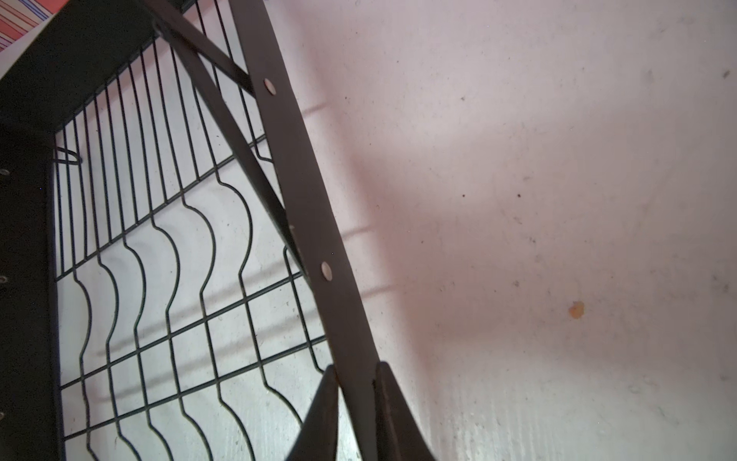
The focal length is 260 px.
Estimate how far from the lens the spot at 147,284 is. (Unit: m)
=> It's 0.20 m away.
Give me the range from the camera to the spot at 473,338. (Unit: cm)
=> About 14 cm.
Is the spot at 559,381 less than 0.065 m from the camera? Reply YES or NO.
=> NO
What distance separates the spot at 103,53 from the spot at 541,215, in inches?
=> Roughly 14 in.
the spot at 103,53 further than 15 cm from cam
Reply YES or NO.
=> YES
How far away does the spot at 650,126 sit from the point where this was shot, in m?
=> Its depth is about 0.12 m.
